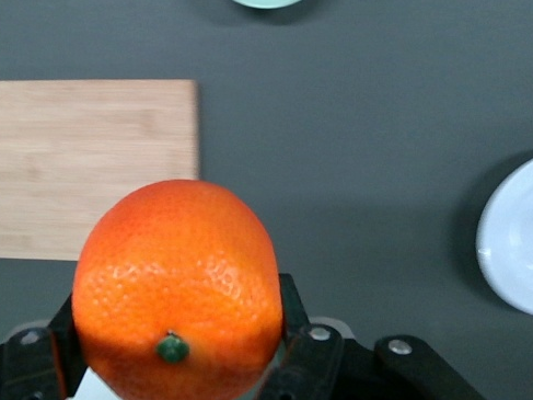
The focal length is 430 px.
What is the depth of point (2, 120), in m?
0.535
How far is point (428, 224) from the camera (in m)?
0.536
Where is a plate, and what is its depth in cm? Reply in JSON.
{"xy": [519, 237], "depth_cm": 52.2}
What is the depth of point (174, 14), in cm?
50.6
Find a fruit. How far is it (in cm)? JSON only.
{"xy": [178, 300], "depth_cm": 10.8}
